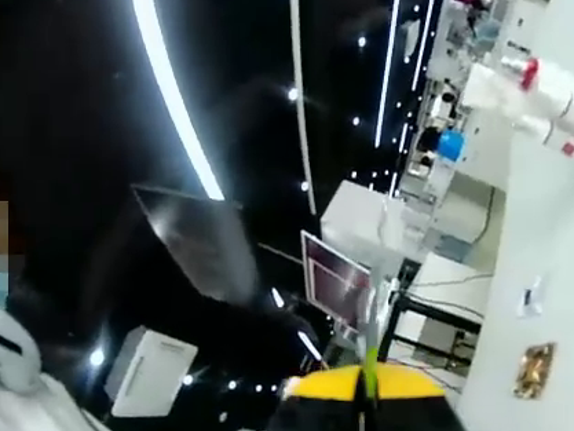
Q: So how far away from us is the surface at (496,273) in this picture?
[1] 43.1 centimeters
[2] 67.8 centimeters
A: 1
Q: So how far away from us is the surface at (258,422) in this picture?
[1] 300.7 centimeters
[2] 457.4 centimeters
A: 2
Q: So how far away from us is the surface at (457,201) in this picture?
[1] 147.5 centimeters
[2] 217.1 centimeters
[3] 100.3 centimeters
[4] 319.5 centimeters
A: 4
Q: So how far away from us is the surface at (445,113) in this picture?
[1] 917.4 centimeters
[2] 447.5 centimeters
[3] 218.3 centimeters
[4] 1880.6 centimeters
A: 2
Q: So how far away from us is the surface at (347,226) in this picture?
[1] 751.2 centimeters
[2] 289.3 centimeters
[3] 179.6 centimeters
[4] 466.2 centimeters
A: 4
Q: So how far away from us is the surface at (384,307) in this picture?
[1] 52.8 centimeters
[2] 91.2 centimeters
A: 1
